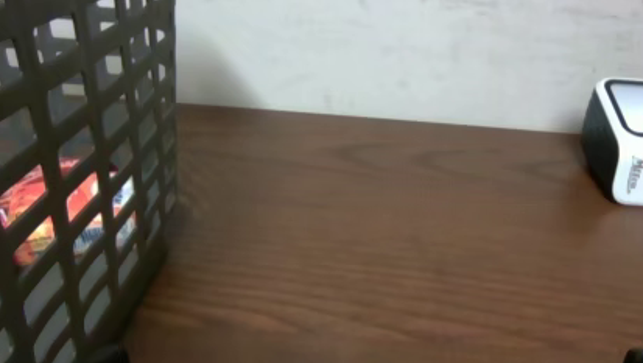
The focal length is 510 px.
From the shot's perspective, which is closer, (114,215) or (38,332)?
(38,332)

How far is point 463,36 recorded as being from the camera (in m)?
0.565

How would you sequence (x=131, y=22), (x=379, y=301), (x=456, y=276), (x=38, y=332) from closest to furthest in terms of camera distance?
(x=38, y=332)
(x=131, y=22)
(x=379, y=301)
(x=456, y=276)

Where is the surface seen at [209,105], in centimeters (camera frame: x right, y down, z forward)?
(-13.5, -9.3, 64.2)

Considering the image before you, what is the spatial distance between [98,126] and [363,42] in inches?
15.83

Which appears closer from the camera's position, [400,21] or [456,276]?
[456,276]

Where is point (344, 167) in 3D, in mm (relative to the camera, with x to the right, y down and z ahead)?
(25, -14, 513)

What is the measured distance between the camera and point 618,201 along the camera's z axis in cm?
45.5

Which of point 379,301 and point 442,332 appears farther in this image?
point 379,301

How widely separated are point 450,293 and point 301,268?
4.35 inches

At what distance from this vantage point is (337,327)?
1.066 feet

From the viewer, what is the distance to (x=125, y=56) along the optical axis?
253 mm

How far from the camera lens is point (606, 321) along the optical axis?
32.8 cm

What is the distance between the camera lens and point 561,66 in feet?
1.854

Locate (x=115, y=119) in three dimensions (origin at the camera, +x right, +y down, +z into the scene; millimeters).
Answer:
(-102, -31, 266)

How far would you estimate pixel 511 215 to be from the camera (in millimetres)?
440

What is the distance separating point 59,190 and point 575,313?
12.60 inches

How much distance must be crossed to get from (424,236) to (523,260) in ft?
0.268

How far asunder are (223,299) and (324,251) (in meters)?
0.087

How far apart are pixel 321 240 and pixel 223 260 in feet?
0.252

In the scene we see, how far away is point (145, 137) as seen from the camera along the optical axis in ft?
0.976

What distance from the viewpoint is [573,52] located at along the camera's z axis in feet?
1.823

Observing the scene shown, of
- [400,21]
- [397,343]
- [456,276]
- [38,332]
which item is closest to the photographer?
[38,332]
